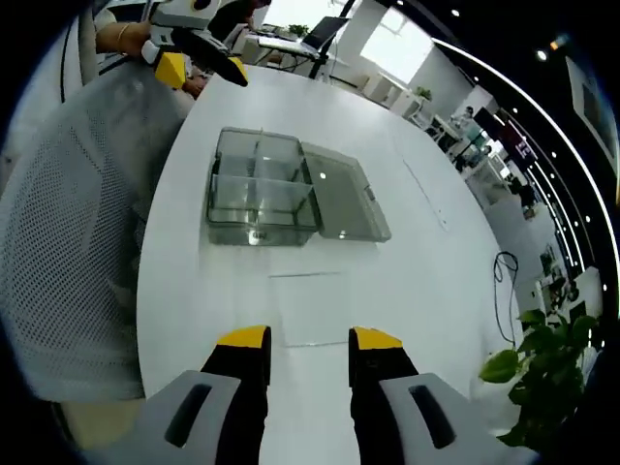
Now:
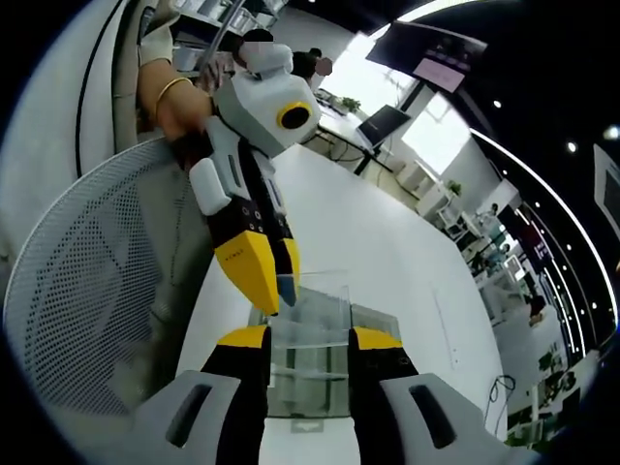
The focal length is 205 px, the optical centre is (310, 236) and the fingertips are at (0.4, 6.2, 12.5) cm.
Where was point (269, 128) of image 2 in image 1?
[188, 14]
